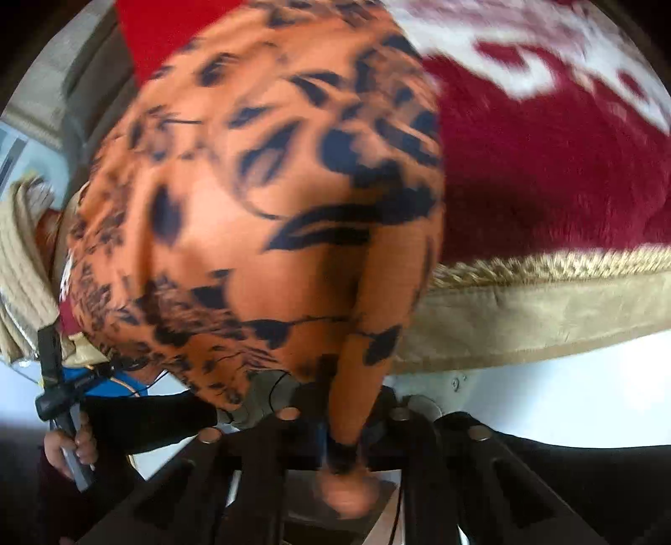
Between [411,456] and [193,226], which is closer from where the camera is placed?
[411,456]

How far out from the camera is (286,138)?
6.5cm

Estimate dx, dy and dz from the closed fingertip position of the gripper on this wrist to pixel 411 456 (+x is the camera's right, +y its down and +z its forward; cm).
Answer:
(1.9, 0.9, -6.9)

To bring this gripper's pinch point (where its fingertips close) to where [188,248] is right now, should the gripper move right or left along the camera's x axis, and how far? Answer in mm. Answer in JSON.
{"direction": "left", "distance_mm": 59}

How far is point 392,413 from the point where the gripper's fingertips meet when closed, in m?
0.052

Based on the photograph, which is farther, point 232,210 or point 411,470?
point 232,210

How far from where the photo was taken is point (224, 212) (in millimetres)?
77

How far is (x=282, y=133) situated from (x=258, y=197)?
2.1cm

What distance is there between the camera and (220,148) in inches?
2.76

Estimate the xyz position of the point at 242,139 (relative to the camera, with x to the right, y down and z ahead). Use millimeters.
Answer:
(-31, -50, 68)

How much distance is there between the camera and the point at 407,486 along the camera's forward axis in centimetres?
5.0

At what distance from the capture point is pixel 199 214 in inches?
3.11

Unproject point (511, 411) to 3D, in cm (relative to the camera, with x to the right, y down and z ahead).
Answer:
(18.5, 12.5, 21.1)

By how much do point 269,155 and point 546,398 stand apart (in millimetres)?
317

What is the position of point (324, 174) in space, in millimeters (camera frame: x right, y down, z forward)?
(-4, -34, 66)

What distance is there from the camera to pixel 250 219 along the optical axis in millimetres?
76

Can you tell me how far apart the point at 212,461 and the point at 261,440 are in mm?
17

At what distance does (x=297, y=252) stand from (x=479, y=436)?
81mm

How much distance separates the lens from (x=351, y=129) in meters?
0.061

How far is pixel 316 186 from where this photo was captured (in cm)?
6.8

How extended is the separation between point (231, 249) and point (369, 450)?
0.079m

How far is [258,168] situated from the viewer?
0.226 feet
